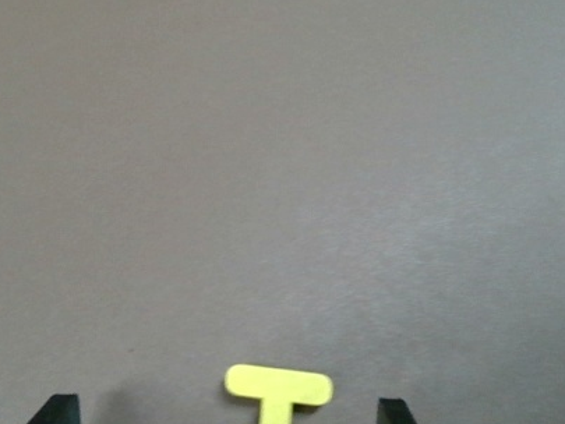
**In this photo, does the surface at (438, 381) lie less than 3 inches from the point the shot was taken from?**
no

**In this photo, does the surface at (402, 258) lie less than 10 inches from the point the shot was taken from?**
yes

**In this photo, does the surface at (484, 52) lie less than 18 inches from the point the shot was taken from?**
yes

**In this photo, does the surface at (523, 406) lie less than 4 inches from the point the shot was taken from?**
no

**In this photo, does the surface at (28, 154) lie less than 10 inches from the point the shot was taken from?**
yes

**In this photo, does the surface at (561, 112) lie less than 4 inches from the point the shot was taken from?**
no

